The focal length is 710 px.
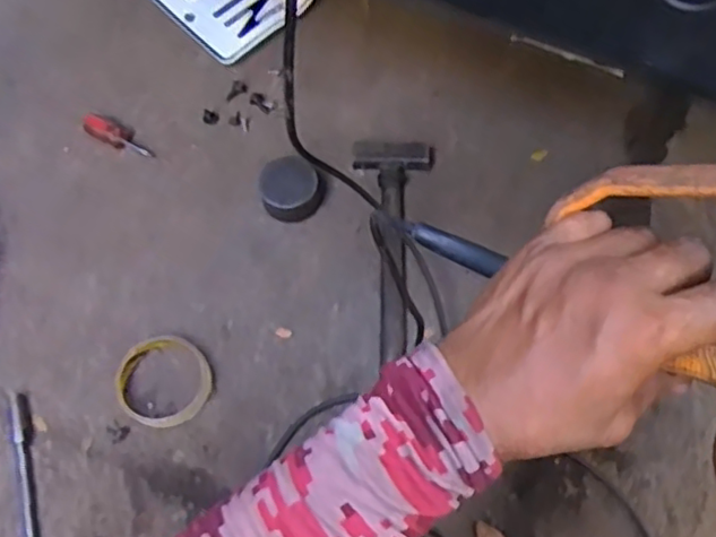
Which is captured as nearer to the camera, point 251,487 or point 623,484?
point 251,487

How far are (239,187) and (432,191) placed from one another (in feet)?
0.670

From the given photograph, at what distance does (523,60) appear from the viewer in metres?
0.808

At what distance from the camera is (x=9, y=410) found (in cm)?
70.9

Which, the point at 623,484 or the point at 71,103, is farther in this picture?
the point at 71,103

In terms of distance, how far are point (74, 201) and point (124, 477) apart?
303 mm

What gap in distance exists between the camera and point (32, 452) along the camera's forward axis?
0.686 meters

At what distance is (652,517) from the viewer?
0.621 m

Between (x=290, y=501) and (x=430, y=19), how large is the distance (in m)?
0.679

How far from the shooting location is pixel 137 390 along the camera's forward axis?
2.275 ft

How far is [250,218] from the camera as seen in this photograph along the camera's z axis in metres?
0.761

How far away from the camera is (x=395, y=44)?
2.754 feet

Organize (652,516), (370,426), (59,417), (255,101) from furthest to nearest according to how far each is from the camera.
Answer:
1. (255,101)
2. (59,417)
3. (652,516)
4. (370,426)

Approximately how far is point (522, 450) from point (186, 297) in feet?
1.680

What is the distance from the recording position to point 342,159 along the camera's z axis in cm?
75.7

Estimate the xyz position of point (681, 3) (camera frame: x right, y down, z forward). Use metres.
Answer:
(0.130, -0.106, 0.281)

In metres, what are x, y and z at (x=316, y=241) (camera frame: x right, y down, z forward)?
(-0.042, -0.027, 0.744)

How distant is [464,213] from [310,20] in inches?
11.65

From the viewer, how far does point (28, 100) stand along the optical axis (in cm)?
83.8

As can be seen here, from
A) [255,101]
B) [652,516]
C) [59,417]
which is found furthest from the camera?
[255,101]

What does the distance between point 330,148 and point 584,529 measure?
0.455 metres

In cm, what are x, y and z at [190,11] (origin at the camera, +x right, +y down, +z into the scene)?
(-19.0, -29.4, 86.1)
